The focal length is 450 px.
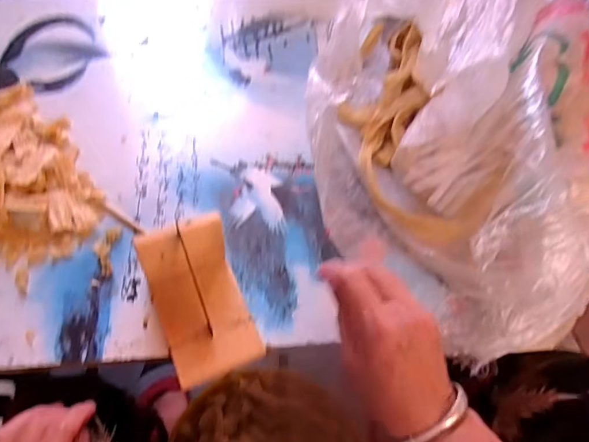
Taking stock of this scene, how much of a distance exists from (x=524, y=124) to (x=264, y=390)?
0.426m

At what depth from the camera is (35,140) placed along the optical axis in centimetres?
47.5

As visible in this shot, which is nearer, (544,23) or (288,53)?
(544,23)

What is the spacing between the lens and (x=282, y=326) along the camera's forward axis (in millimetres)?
391

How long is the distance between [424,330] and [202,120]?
35.4cm

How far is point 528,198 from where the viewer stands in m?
0.351

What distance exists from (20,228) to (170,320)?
0.602 ft

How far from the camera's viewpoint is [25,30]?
598 mm

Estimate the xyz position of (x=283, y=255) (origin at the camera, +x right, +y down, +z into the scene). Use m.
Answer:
(-0.011, 0.033, 0.435)

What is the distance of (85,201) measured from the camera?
44.0 centimetres

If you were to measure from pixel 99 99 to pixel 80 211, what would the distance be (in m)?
0.177

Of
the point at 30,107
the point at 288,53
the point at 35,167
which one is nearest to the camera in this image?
the point at 35,167

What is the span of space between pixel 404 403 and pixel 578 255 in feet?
0.566

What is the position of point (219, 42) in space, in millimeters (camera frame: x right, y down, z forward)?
(-106, -249, 617)

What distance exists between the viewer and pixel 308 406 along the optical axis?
1.863ft

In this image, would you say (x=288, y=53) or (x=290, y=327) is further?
(x=288, y=53)

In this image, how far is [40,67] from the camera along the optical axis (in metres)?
0.553

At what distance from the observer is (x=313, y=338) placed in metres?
0.389

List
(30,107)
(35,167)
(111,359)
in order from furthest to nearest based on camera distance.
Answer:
(30,107)
(35,167)
(111,359)

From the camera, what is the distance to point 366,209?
1.556 feet

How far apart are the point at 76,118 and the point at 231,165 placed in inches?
7.79

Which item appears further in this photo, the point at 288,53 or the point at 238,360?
the point at 288,53

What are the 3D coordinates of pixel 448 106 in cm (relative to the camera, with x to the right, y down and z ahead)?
(14.7, -11.0, 44.1)
